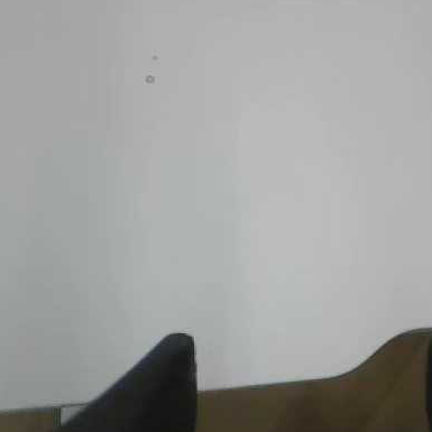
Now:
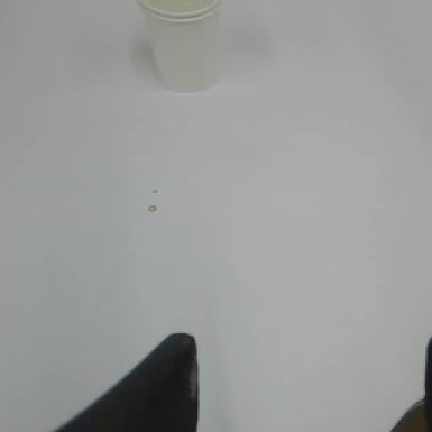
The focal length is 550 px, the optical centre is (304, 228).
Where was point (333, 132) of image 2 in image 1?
[361, 20]
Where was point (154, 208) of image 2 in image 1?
[151, 78]
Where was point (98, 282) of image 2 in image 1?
[80, 156]
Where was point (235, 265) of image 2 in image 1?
[230, 161]
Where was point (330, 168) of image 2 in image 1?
[350, 64]
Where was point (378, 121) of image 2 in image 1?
[414, 14]
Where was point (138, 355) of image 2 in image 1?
[117, 242]
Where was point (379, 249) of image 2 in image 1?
[386, 168]
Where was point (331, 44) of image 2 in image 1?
out of view
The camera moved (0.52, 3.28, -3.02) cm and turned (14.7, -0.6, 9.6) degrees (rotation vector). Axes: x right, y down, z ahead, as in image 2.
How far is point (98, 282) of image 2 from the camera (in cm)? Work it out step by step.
In image 1: (80, 156)
Lens distortion: small
Corrected for the turn = (80, 156) rotated by (-14.7, 0.6, -9.6) degrees = (88, 335)
Disparity in y = 335 - 282 = 53 px
Pixels from centre = 335 - 228 = 107 px
Depth = (focal length * move down - pixels from centre * move ahead) / disparity = (550 * 3.28 - 107 * (-3.02)) / 53 = (1804 - (-323.14)) / 53 = 2127.14 / 53 = 40.1 cm
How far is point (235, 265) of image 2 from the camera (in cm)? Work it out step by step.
In image 1: (230, 161)
Lens distortion: small
Corrected for the turn = (230, 161) rotated by (-14.7, 0.6, -9.6) degrees = (237, 315)
Disparity in y = 315 - 265 = 50 px
Pixels from centre = 315 - 228 = 87 px
Depth = (focal length * move down - pixels from centre * move ahead) / disparity = (550 * 3.28 - 87 * (-3.02)) / 50 = (1804 - (-262.74)) / 50 = 2066.74 / 50 = 41.3 cm
